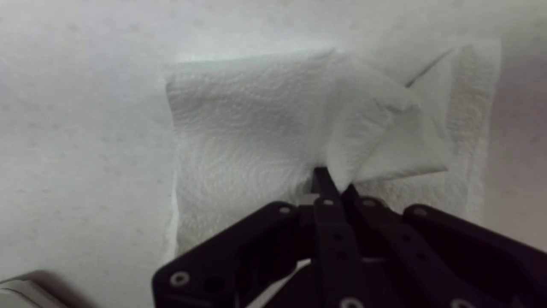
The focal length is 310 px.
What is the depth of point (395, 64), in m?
0.141
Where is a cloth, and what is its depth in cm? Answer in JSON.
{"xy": [280, 114], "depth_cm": 15.9}
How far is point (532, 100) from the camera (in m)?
0.148
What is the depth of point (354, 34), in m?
0.135
